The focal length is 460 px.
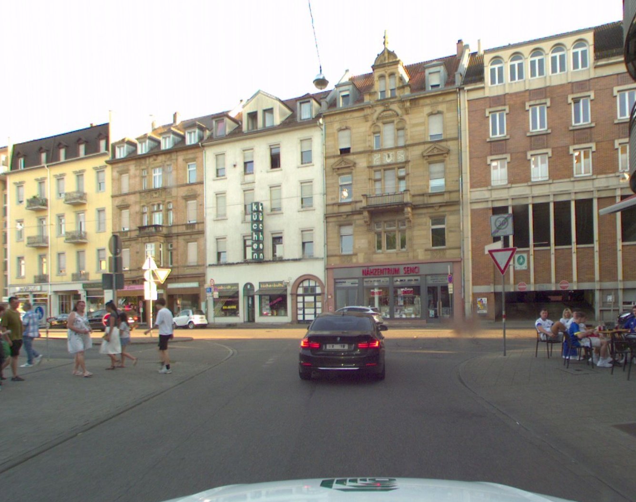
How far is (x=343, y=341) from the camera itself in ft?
28.7

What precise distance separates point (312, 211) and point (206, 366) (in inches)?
1027

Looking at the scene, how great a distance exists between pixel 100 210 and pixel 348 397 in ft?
155

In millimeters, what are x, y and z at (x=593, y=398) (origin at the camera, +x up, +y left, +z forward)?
(-2246, -4275, 6687)

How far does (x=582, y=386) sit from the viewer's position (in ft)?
25.2

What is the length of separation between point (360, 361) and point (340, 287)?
27.8m

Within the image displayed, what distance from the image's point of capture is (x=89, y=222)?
1938 inches

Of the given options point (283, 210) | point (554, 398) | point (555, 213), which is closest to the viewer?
point (554, 398)

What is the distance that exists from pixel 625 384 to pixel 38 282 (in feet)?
185

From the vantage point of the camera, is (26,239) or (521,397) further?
(26,239)

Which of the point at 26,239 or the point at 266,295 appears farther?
the point at 26,239

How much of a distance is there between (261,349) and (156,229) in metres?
30.0

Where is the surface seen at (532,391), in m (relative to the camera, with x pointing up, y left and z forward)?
(-2.40, -3.74, 7.58)

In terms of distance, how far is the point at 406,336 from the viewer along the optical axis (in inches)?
777

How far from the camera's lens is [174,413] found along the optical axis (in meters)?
7.10

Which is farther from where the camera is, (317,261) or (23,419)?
(317,261)

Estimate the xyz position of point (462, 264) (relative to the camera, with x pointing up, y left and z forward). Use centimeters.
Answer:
(-99, -1029, 3218)

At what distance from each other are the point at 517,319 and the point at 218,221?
85.5ft

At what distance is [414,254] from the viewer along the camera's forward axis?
3393 centimetres

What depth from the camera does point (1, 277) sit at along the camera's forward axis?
5608 cm

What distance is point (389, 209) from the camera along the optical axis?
3457 centimetres

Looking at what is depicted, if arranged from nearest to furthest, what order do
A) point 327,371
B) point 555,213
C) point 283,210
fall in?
point 327,371 → point 555,213 → point 283,210

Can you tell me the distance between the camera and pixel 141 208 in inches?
1816
